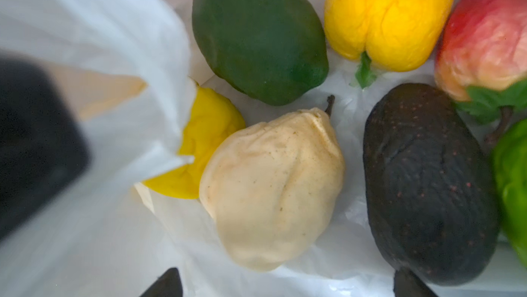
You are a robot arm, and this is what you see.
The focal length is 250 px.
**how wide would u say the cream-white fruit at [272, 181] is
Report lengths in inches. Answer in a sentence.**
Measured across, the cream-white fruit at [272, 181] comes to 2.6 in.

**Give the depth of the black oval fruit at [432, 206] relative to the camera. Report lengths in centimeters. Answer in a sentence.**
From the lens, the black oval fruit at [432, 206] is about 9.9 cm away.

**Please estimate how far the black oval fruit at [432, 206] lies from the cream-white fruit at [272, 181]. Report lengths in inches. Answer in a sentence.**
The 3D distance between the black oval fruit at [432, 206] and the cream-white fruit at [272, 181] comes to 2.5 in.

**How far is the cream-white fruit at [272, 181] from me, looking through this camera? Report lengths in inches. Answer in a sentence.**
In camera coordinates, the cream-white fruit at [272, 181] has a depth of 4.2 in.

